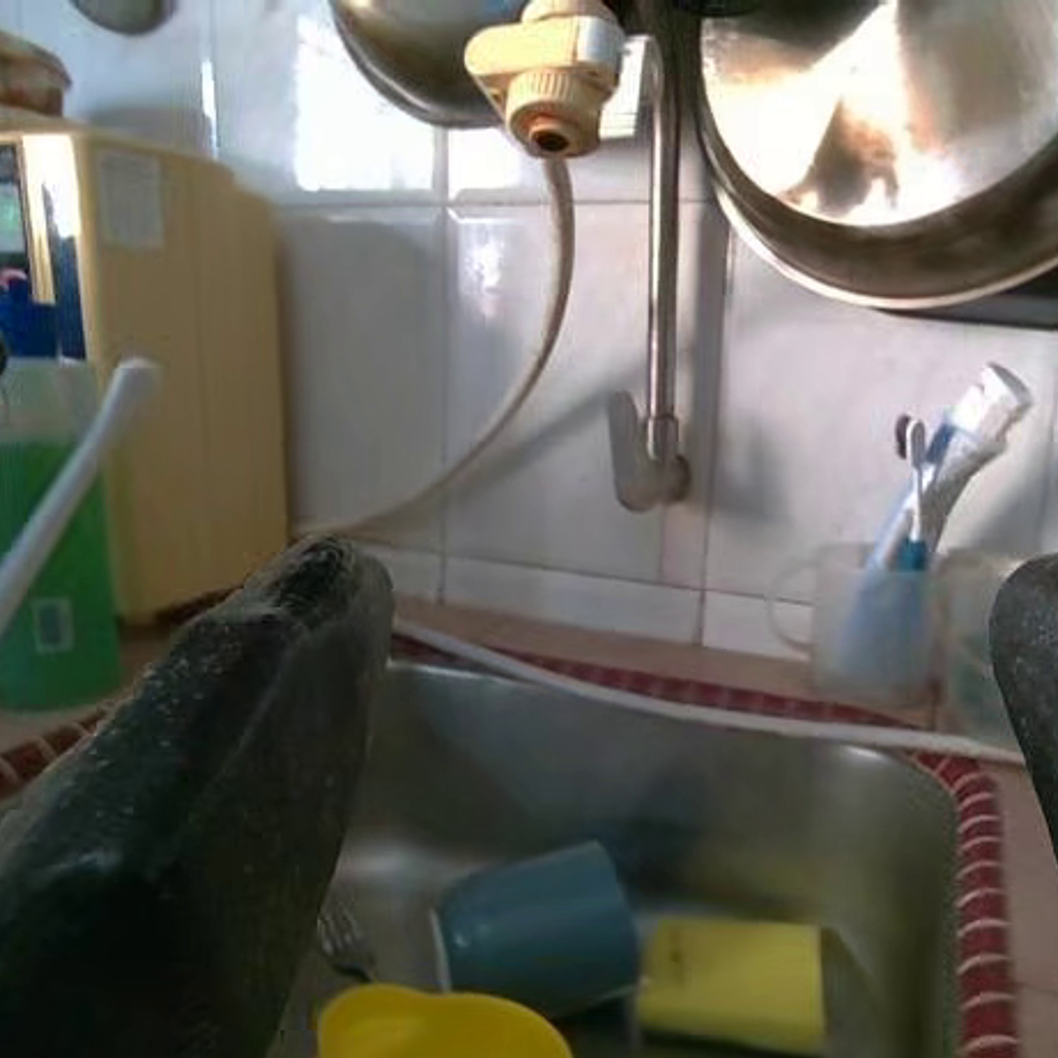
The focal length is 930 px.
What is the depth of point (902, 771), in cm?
45.3
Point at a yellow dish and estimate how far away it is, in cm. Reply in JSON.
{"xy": [440, 1045], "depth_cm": 40.2}
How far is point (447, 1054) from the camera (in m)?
0.398
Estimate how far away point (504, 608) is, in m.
0.639
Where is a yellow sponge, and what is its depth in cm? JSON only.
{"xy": [732, 976], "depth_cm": 47.2}
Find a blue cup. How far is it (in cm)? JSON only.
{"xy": [537, 930], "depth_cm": 45.4}
